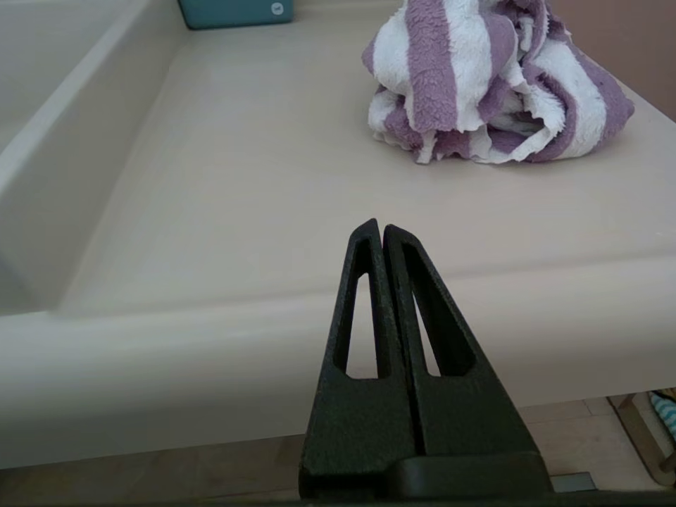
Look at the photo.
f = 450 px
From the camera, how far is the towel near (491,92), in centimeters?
24.0 cm
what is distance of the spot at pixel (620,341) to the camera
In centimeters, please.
19.1 cm
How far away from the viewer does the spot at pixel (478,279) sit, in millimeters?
195 mm
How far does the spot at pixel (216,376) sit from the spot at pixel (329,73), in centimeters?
26.2 cm
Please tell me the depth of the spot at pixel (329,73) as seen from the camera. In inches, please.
14.1 in
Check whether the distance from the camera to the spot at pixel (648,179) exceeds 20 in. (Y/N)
N
